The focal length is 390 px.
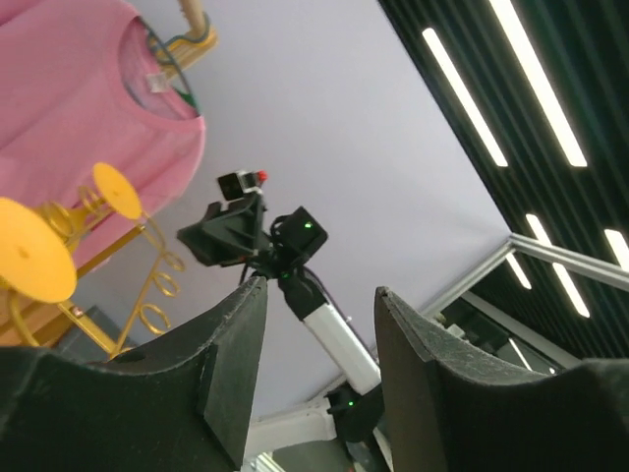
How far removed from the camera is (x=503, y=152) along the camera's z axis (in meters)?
2.974

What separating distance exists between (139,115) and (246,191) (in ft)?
0.767

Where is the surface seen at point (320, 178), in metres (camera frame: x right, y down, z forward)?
(0.001, -0.143, 0.899)

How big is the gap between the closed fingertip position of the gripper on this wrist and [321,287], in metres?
0.497

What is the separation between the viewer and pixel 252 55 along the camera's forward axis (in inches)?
31.98

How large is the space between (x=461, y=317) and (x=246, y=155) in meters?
4.962

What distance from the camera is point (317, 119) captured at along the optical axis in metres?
0.868

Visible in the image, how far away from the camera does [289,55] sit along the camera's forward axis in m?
0.827

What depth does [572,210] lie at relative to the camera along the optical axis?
8.909ft

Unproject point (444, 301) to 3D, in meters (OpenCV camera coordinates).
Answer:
(0.329, 0.164, 1.015)

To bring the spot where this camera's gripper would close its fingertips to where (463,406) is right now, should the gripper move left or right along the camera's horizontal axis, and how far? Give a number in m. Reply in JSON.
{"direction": "right", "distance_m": 0.021}

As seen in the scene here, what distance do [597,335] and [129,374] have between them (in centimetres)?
446.8

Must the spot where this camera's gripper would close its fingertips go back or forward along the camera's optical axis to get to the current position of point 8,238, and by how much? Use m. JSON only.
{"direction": "forward", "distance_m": 0.073}

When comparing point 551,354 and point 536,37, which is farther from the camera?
point 551,354

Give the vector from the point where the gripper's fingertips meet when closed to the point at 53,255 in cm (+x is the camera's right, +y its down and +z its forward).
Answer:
(-18.1, -0.8, 10.8)

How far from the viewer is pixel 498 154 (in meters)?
3.031

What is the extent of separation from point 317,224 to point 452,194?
502 millimetres

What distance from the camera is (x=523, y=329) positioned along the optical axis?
4553 millimetres

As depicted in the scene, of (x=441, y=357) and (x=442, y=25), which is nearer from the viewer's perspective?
(x=441, y=357)

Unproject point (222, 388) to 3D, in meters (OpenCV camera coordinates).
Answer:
(-0.022, 0.034, 0.086)

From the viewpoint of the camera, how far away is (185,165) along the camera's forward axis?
2.173 feet

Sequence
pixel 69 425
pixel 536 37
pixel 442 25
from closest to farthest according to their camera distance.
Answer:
pixel 69 425 < pixel 536 37 < pixel 442 25

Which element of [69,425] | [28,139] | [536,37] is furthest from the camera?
[536,37]

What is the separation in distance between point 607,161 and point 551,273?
65.10 inches

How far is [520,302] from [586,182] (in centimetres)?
244.7

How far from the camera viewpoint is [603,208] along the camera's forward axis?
2424mm

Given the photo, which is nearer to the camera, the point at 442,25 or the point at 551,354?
the point at 442,25
